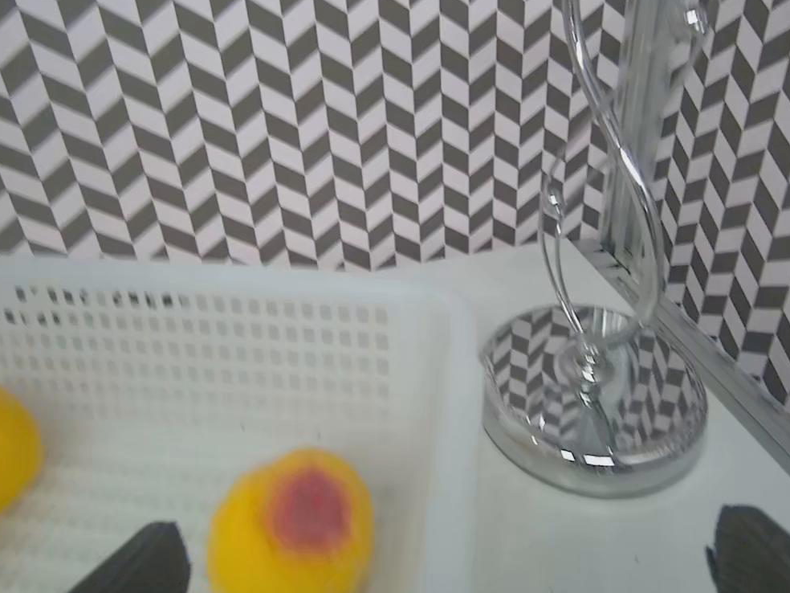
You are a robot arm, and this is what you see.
[request] How far left or right of the fingertips is the white perforated basket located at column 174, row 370? Give it in m.
[reply] 0.138 m to the left
